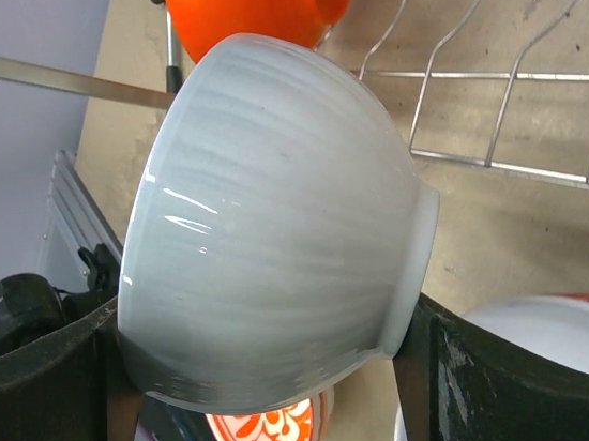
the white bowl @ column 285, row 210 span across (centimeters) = 6.9
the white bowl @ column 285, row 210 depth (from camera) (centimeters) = 9.8
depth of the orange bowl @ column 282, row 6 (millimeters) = 203
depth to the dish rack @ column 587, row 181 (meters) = 0.208
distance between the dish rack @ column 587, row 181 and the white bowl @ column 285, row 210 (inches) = 7.0
